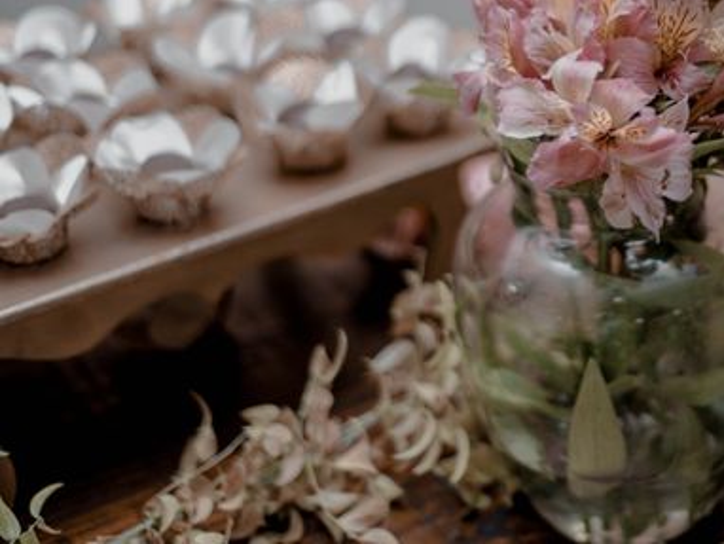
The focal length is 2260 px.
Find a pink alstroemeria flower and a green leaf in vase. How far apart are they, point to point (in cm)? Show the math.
Pink alstroemeria flower: at (601, 141), depth ~ 67.1 cm
Green leaf in vase: at (594, 438), depth ~ 71.4 cm
Offset across the image ~ 9.5 cm
Depth offset = 71.4 - 67.1 = 4.3 cm
Total distance = sqrt(offset across the image**2 + depth offset**2) = sqrt(9.5**2 + 4.3**2) = 10.4 cm
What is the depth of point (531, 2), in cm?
69.8
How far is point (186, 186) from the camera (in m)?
0.785
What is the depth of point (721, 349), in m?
0.731
